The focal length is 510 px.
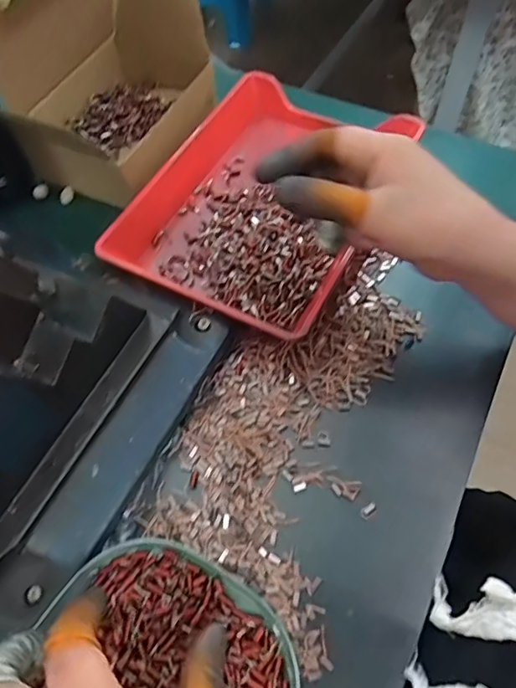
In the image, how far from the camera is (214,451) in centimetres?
32.9

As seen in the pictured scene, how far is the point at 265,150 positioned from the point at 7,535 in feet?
1.197

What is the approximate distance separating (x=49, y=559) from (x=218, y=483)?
0.338 ft

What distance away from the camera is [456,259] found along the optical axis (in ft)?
0.900

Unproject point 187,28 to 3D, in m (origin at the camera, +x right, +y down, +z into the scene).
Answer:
(-0.062, -0.278, 0.449)

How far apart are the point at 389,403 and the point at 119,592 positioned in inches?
8.45

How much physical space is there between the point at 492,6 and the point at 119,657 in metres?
0.969

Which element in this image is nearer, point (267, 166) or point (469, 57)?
point (267, 166)

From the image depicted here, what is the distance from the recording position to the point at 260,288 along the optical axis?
0.376m

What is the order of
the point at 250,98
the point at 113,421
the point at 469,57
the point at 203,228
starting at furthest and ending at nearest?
the point at 469,57 → the point at 250,98 → the point at 203,228 → the point at 113,421

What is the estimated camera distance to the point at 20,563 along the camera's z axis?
280mm

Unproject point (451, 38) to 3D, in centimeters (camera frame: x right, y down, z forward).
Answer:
(31.9, -50.6, 84.1)

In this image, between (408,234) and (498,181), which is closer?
(408,234)

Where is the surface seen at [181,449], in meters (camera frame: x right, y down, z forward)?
(-0.050, 0.069, 0.332)

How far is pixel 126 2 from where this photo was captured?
1.493 ft

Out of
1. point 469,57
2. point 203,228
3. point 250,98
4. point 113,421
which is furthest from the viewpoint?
point 469,57

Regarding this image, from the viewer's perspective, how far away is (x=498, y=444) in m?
1.078

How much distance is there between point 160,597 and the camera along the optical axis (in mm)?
275

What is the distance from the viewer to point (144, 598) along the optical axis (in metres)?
0.273

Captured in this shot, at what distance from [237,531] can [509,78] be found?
888 mm

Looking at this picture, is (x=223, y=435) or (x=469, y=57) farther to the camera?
(x=469, y=57)

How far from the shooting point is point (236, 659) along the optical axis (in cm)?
26.3

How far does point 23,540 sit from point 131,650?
0.273 feet
